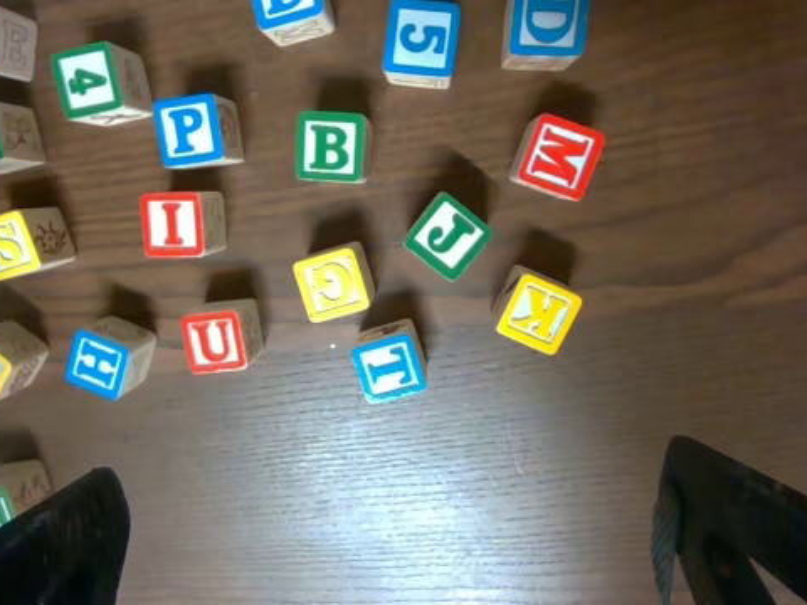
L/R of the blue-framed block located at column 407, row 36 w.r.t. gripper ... Right.
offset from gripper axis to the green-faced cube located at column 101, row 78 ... Left by 12.7 cm, then up by 6.1 cm.
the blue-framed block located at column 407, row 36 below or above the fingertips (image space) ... Above.
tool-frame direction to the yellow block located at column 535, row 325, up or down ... Down.
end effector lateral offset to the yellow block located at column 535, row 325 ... Right by 7.3 cm.
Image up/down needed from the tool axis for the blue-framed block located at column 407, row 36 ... Up.
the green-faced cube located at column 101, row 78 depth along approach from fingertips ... 19.6 cm.
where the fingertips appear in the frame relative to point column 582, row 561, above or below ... Above.
